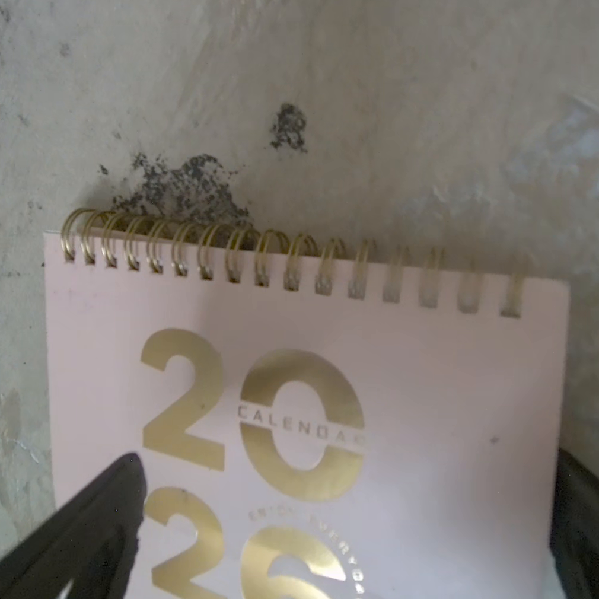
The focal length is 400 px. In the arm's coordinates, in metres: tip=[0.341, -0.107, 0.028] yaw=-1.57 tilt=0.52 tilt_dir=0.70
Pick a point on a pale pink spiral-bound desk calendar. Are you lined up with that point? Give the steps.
Pale pink spiral-bound desk calendar: pixel (411, 522)
Going straight down, the gripper lands at: (345, 471)
Offset right in the picture ≈ 0.016 m
Offset up in the picture ≈ -0.008 m
Picture right, in the arm's axes = (cos(yaw), sin(yaw)) = (cos(-1.57), sin(-1.57)) = (0.001, -1.000)
Picture up, in the arm's axes = (-sin(yaw), cos(yaw)) = (1.000, 0.001)
Move = offset right × picture right + offset up × picture up = 0.016 × (0.001, -1.000) + (-0.008) × (1.000, 0.001) = (-0.008, -0.016) m
Goal = tip + move = (0.341, -0.107) + (-0.008, -0.016) = (0.333, -0.123) m
Length of the move = √((-0.008)² + (-0.016)²) = 0.018 m
Lined up (within 0.02 m)? 0.018 < 0.02, so yes
